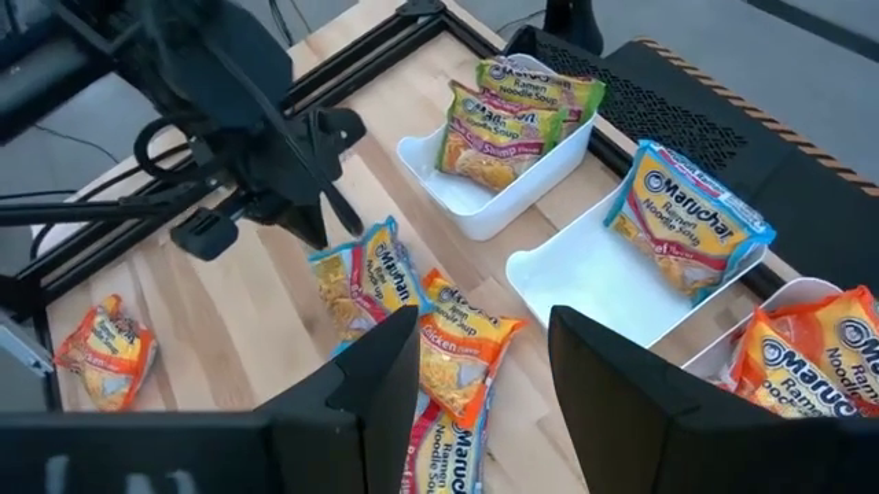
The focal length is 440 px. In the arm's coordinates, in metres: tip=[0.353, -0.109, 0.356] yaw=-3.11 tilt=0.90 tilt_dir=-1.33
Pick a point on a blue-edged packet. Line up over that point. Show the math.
Blue-edged packet: at (687, 221)
Spot straight below the gripper: (556, 452)
Gap right in the image: about 0.141 m
Gap up in the image: about 0.179 m
Image right, in the arm's axes = (cos(yaw), sin(yaw)) = (cos(-3.11), sin(-3.11)) = (-1.000, -0.032)
Image up, in the arm's axes = (-sin(yaw), cos(yaw)) = (0.032, -1.000)
Move = gap right * image right + gap up * image up = 0.141 * (-1.000, -0.032) + 0.179 * (0.032, -1.000) = (-0.135, -0.184) m
Target = tip + move = (0.353, -0.109) + (-0.135, -0.184) = (0.218, -0.293) m
Length of the move = sqrt((-0.135)^2 + (-0.184)^2) = 0.228 m
Lined up to begin with (within 0.02 m)? 0.228 >= 0.02, so no
